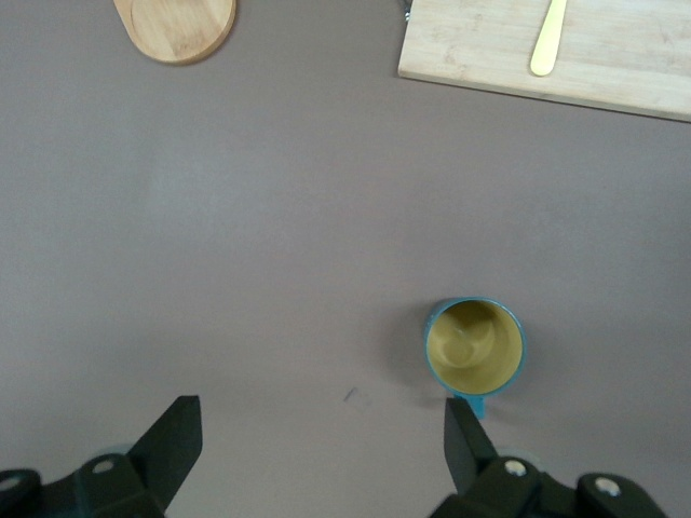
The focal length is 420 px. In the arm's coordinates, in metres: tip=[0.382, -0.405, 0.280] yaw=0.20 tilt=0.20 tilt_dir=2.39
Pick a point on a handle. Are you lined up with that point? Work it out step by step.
Handle: pixel (543, 59)
Where the gripper would land: (372, 341)
Error right in the picture ≈ 0.183 m
Error up in the picture ≈ 0.283 m
Picture right, in the arm's axes = (cos(yaw), sin(yaw)) = (cos(0.20), sin(0.20)) = (0.980, 0.199)
Picture up, in the arm's axes = (-sin(yaw), cos(yaw)) = (-0.199, 0.980)
Move = error right × picture right + error up × picture up = 0.183 × (0.980, 0.199) + 0.283 × (-0.199, 0.980) = (0.123, 0.314) m
New position = tip + move = (0.382, -0.405) + (0.123, 0.314) = (0.505, -0.091) m
Distance to move = √(0.123² + 0.314²) = 0.337 m
Lined up (within 0.02 m)? 0.337 ≥ 0.02, so no
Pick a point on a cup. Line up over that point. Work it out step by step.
Cup: pixel (473, 334)
Where the gripper would land: (372, 341)
Error right in the picture ≈ 0.105 m
Error up in the picture ≈ 0.006 m
Picture right, in the arm's axes = (cos(yaw), sin(yaw)) = (cos(0.20), sin(0.20)) = (0.980, 0.199)
Picture up, in the arm's axes = (-sin(yaw), cos(yaw)) = (-0.199, 0.980)
Move = error right × picture right + error up × picture up = 0.105 × (0.980, 0.199) + 0.006 × (-0.199, 0.980) = (0.102, 0.027) m
New position = tip + move = (0.382, -0.405) + (0.102, 0.027) = (0.484, -0.378) m
Distance to move = √(0.102² + 0.027²) = 0.106 m
Lined up before the move (within 0.02 m)? 0.106 ≥ 0.02, so no
